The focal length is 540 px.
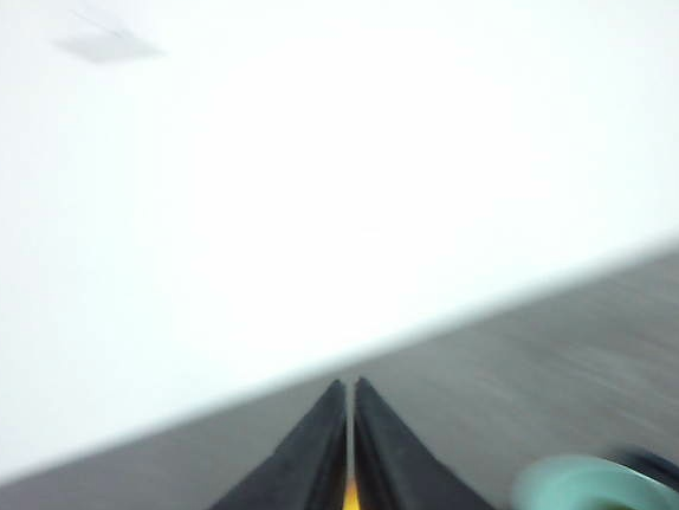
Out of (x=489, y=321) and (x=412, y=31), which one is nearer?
(x=412, y=31)

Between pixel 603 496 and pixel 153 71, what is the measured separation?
0.67 metres

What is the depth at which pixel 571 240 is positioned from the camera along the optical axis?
35.65 inches

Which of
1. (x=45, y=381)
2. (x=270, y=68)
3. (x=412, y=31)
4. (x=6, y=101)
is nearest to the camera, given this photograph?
(x=6, y=101)

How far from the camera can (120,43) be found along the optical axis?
2.085 feet

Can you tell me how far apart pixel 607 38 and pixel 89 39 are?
0.76 m

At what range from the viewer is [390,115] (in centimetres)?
79.0

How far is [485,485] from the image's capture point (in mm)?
536

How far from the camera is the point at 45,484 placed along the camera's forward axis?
2.123 feet

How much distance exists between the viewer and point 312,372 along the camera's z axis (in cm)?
83.5

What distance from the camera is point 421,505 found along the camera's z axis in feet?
0.24

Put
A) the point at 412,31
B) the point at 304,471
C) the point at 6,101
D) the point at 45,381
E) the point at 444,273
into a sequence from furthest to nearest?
the point at 444,273
the point at 412,31
the point at 45,381
the point at 6,101
the point at 304,471

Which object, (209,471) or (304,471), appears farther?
(209,471)

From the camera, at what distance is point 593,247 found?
92.0cm

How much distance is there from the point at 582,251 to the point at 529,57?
0.33 metres

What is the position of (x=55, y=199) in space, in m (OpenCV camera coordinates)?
(-0.330, -0.064, 0.636)

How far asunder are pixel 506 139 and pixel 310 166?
0.32 m

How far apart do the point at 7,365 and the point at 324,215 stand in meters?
0.43

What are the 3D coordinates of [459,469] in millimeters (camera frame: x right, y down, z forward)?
(127, 227, 563)

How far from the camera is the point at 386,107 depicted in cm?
78.5

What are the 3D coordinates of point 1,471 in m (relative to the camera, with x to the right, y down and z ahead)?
(-0.401, 0.258, 0.643)

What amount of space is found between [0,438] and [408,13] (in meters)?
0.76
